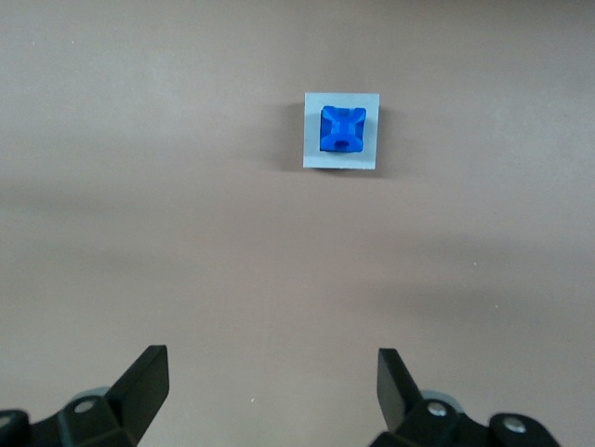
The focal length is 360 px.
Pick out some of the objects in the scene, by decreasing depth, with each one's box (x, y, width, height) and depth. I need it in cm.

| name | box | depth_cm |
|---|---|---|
| light blue square block | [303, 92, 76, 77] | 45.1 |
| blue plastic block | [320, 105, 46, 48] | 41.6 |

